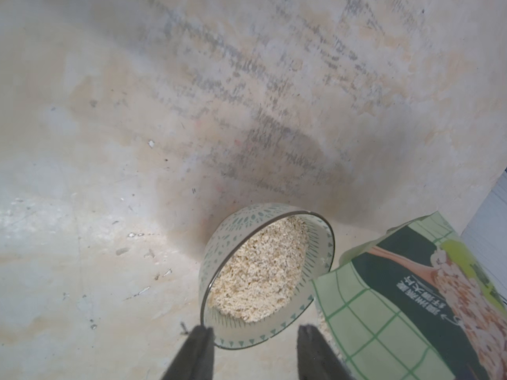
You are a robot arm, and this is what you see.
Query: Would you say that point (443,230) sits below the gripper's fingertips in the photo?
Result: nope
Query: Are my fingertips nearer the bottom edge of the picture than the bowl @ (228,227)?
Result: yep
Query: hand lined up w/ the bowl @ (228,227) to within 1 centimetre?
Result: nope
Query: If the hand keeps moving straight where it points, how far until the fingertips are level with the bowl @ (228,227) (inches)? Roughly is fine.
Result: 3
